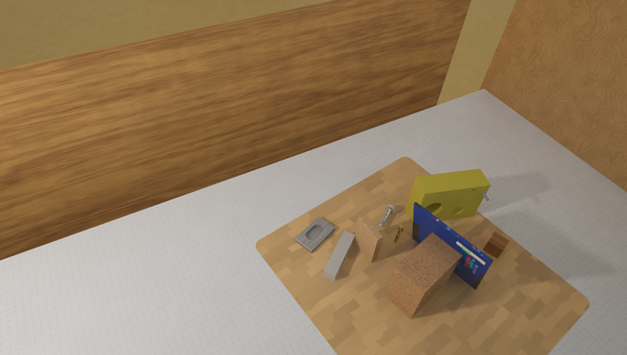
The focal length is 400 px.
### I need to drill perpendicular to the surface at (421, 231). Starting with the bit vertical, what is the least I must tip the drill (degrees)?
72

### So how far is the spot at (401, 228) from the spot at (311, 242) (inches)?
7

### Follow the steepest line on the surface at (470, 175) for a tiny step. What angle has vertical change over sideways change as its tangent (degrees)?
0

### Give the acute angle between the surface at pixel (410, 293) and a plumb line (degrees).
0

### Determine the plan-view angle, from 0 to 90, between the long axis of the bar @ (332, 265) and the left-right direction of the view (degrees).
65

